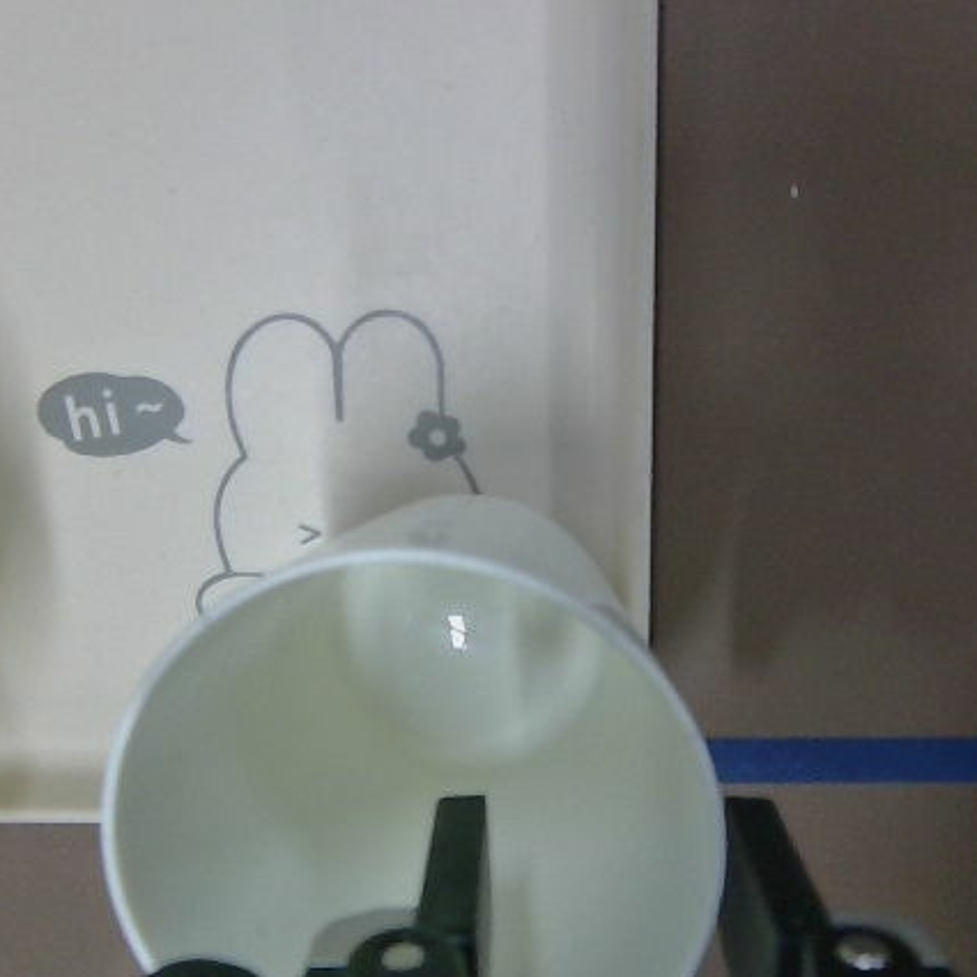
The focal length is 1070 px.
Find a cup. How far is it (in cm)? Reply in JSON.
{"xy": [451, 651], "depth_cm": 21.4}
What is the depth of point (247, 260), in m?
0.20
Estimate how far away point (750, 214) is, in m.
0.20
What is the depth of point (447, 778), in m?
0.21
